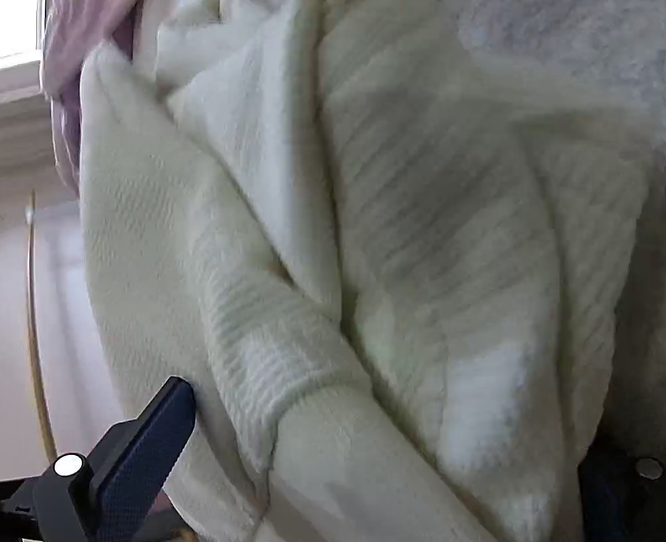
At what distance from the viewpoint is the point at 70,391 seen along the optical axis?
181.1 centimetres

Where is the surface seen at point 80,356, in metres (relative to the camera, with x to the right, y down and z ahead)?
(-1.512, 0.500, 1.992)

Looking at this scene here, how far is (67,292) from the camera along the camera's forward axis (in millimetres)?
2271

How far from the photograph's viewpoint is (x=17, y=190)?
277.8 centimetres

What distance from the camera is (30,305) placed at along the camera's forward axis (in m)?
1.837

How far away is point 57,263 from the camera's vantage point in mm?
2403

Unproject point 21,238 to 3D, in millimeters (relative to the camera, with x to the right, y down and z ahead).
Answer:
(-2607, -271, 2563)

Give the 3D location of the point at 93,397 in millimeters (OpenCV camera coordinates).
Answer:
(-1332, 691, 1835)

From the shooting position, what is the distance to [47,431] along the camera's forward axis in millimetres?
1367

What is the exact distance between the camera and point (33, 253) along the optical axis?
85.56 inches

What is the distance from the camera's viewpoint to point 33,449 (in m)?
1.533

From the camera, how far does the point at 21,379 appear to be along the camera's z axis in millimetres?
1790
